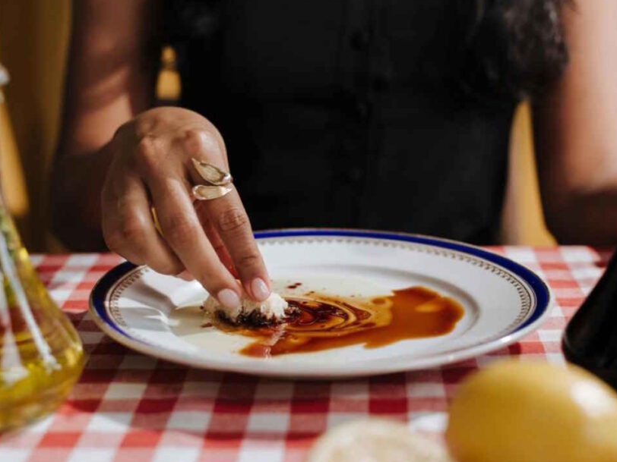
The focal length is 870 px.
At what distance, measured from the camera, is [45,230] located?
6.13 ft

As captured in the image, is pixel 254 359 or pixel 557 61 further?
pixel 557 61

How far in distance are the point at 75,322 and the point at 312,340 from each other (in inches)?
9.9

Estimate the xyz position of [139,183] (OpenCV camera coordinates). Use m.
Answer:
(-0.17, -0.05, 0.90)

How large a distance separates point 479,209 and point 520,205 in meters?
0.51

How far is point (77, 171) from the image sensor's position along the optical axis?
134 centimetres

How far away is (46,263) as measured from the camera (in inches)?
42.7

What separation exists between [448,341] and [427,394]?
0.28 feet

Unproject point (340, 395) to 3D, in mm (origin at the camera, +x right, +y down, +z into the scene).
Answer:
(26, 131, 692)

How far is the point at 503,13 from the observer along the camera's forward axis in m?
1.45

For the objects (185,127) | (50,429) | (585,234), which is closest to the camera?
(50,429)

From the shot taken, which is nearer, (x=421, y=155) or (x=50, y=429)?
(x=50, y=429)

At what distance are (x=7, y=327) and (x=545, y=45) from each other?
1132 millimetres

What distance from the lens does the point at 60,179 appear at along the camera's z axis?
4.60 feet

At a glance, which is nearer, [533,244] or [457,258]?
[457,258]

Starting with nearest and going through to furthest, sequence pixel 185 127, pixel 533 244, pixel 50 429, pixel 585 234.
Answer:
1. pixel 50 429
2. pixel 185 127
3. pixel 585 234
4. pixel 533 244

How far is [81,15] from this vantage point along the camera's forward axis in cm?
154

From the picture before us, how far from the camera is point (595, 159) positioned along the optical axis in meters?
1.54

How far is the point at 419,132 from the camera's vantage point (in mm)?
1537

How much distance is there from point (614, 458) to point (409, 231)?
110 cm

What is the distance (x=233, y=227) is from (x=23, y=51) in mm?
1002

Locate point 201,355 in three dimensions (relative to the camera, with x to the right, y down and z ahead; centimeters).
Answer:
(-8, 10, 68)

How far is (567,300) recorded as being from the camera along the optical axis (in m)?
0.92
